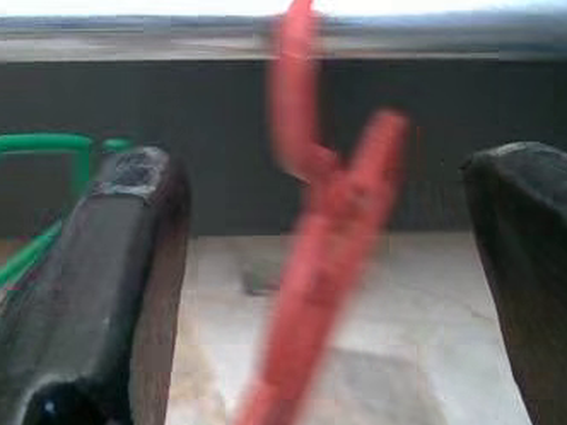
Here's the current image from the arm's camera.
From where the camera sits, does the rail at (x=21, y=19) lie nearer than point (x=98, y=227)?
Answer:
No
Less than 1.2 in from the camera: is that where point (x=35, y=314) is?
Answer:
No
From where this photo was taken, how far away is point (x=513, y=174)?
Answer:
8.8 cm
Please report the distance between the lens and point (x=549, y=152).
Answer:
9.0 cm
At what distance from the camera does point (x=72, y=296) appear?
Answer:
6.3 cm
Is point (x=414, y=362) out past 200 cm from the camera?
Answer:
No
